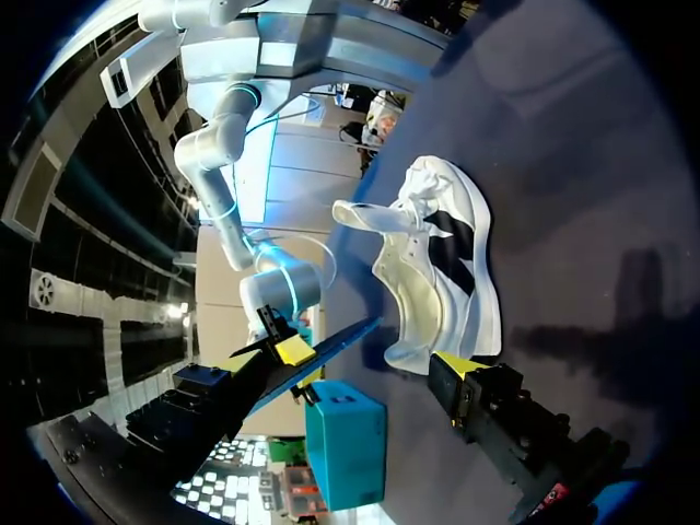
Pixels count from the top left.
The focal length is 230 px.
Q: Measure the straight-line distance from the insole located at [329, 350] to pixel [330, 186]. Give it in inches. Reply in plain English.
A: Measured in 3D, the distance from the insole located at [329, 350] to pixel [330, 186] is 102.1 in.
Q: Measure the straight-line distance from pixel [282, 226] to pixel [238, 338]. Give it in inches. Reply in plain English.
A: Measured in 3D, the distance from pixel [282, 226] to pixel [238, 338] is 49.4 in.
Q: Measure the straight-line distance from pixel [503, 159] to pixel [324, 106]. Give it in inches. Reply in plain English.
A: Measured in 3D, the distance from pixel [503, 159] to pixel [324, 106] is 117.5 in.
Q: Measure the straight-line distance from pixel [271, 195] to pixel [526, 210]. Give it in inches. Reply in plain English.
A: Measured in 3D, the distance from pixel [271, 195] to pixel [526, 210] is 97.2 in.
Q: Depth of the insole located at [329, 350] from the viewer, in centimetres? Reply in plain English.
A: From the lens, the insole located at [329, 350] is about 17.7 cm away.
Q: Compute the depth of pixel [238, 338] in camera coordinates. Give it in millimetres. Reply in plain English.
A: From the lens, pixel [238, 338] is about 2131 mm away.
